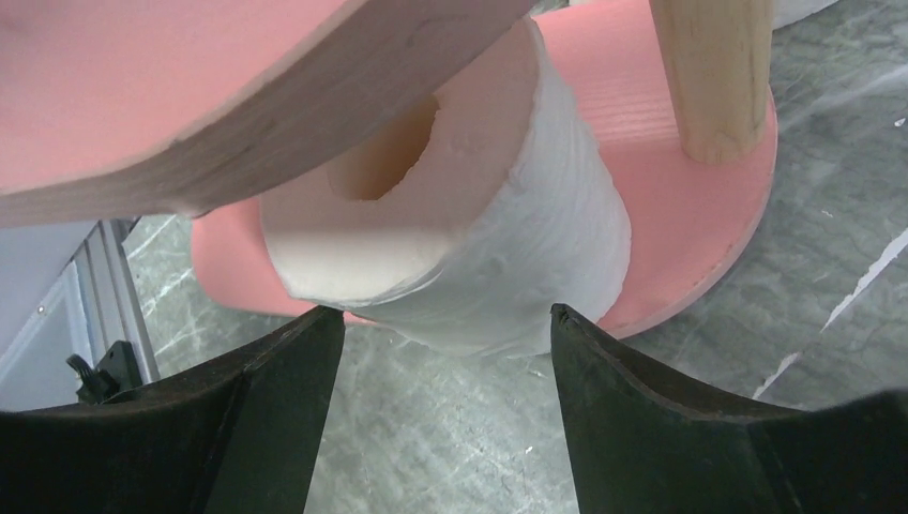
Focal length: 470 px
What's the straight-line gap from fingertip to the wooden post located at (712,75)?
4 inches
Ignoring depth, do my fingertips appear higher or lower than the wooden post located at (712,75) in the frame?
lower
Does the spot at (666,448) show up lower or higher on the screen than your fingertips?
lower
